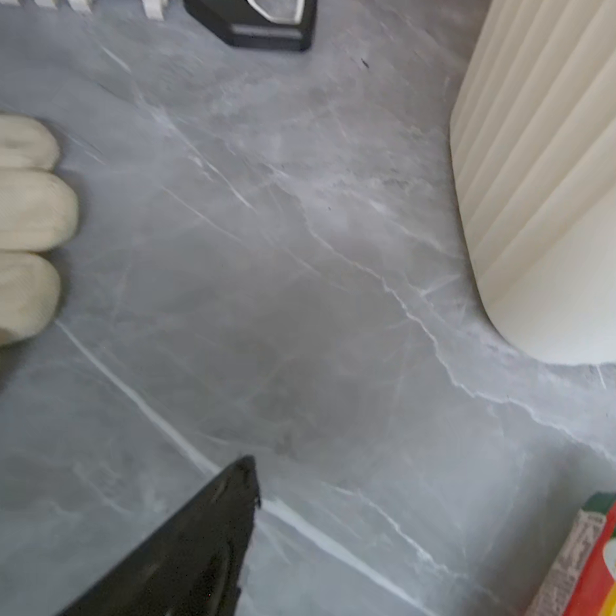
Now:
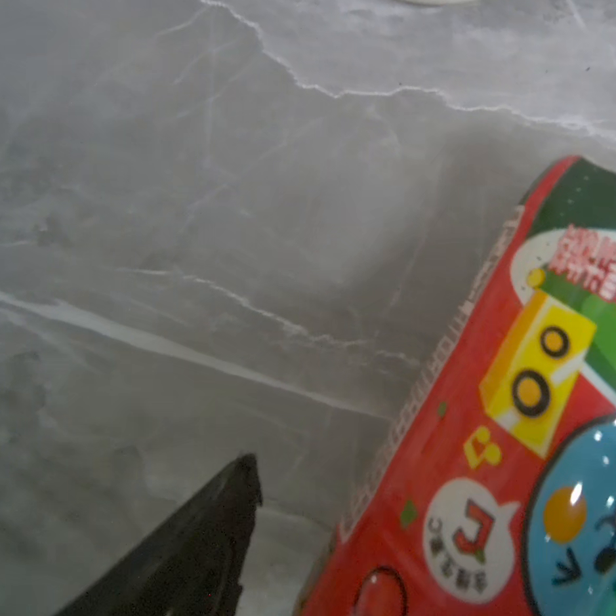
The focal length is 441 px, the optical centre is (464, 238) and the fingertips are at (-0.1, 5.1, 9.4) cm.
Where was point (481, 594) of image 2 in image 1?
out of view
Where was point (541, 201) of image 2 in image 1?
out of view
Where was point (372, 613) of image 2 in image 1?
out of view
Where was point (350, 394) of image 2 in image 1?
out of view
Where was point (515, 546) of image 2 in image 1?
out of view
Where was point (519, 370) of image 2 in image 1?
out of view
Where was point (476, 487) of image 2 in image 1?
out of view
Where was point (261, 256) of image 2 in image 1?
[412, 495]
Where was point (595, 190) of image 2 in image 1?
out of view
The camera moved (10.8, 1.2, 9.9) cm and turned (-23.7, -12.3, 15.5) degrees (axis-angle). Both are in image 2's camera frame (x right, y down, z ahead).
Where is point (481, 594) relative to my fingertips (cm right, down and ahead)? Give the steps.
Match in image 1: out of view, so can't triangulate
Depth ≈ 7.7 cm
Right of the camera ≈ 0.3 cm
Down from the camera ≈ 5.8 cm
From the fingertips = (right, down, depth) − fingertips = (0.3, 5.8, 7.7) − (-0.1, 5.1, 9.4) = (0.4, 0.7, -1.7) cm
Would the fingertips close on that exact spot? yes
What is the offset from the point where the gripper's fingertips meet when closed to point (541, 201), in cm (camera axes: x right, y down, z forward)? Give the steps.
Match in image 1: out of view, so can't triangulate
Depth ≈ 9.8 cm
Right of the camera = (x − centre x) × depth / focal length = (541 − 464) × 9.8 / 441 = 1.7 cm
Down from the camera = (y − centre y) × depth / focal length = (201 − 238) × 9.8 / 441 = -0.8 cm
From the fingertips = (right, down, depth) − fingertips = (1.7, -0.8, 9.8) − (-0.1, 5.1, 9.4) = (1.8, -5.9, 0.4) cm
Would the fingertips close on that exact spot? no
